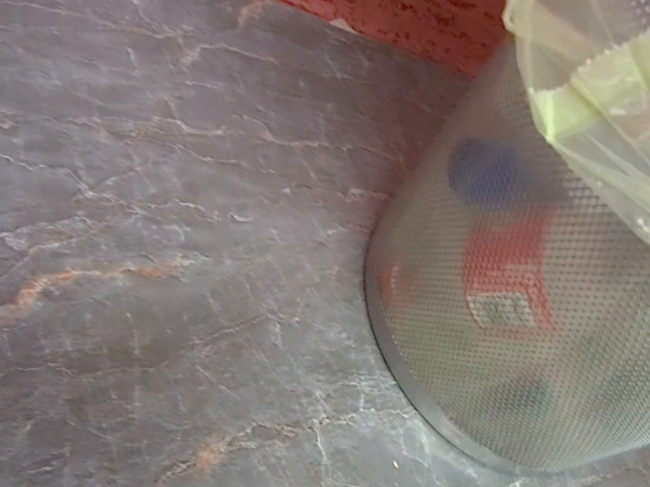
(1) Compare the red-labelled bottle at <508, 280> with the spot at pixel <336, 198>: which one is closer to the camera?
Solution: The red-labelled bottle at <508, 280>
(2) What distance is the bin at <561, 386> from the camera at? No need to be exact.
Solution: 28 cm
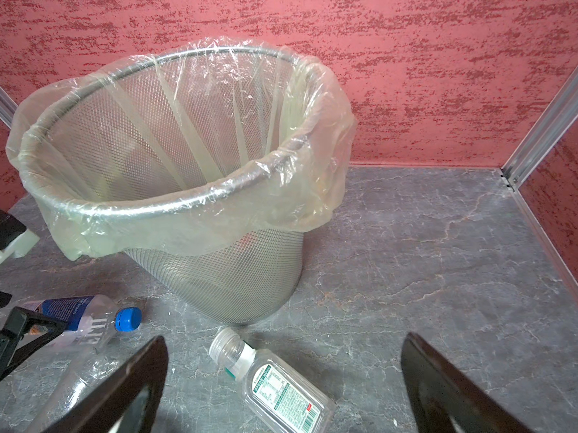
(3) Compare the green-labelled bottle at <276, 389> with the spot at pixel <11, 116>: which one is closer to the camera?
Solution: The green-labelled bottle at <276, 389>
(4) What distance is the spot at pixel <394, 22> from the camera at? No need to be exact.
Solution: 38 cm
